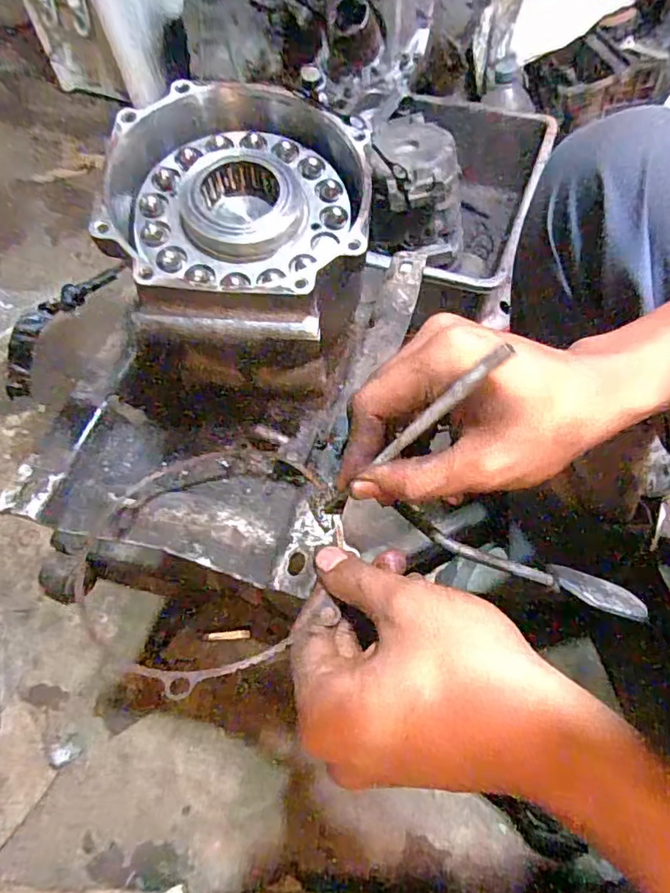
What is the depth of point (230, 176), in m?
0.249
